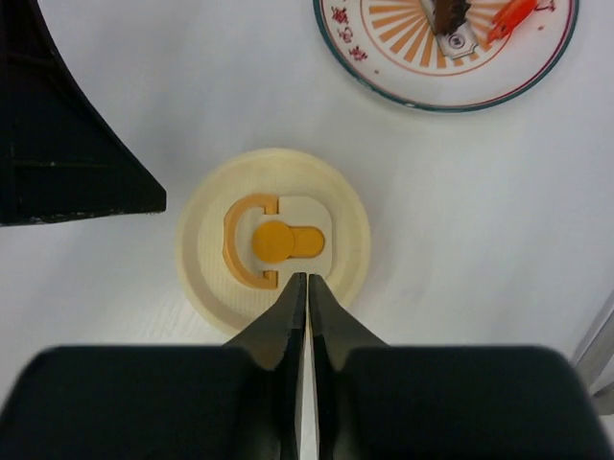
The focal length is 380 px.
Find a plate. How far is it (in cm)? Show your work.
Position in the image: (382, 40)
Opposite edges: (335, 56), (561, 56)
Apparent size = 561 - 335 = 226 px
Actual size: about 16.5 cm
Distance from the camera = focal length * actual size / apparent size = 380 * 16.5 / 226 = 27.7 cm
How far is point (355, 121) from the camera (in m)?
0.293
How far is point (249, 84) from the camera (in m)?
0.300
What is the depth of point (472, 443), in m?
0.029
